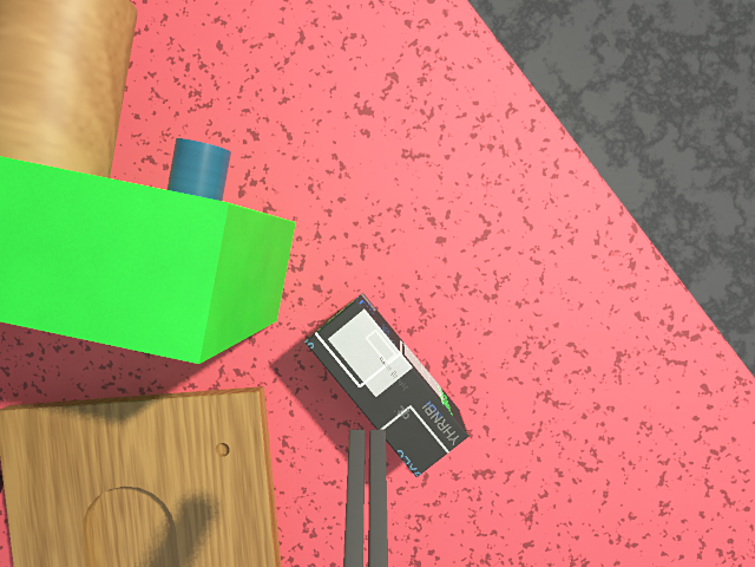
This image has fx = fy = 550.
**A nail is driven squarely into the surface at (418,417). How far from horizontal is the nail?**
90°

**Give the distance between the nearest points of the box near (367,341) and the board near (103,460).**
1.5 inches

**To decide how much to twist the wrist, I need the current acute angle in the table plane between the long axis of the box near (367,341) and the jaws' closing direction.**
50°

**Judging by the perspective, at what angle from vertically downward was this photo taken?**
4°

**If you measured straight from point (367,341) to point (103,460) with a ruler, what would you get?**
5.7 inches

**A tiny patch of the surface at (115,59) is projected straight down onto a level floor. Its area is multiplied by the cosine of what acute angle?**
82°

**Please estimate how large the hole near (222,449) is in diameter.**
0.3 inches

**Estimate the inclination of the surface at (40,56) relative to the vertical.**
70°

